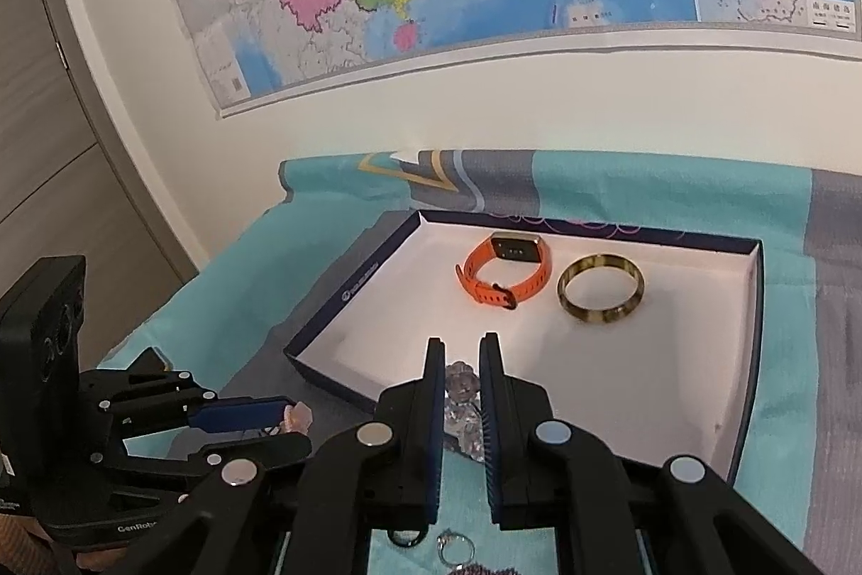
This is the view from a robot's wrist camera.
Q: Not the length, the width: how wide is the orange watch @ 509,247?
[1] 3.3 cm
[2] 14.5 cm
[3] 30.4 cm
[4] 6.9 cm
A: 4
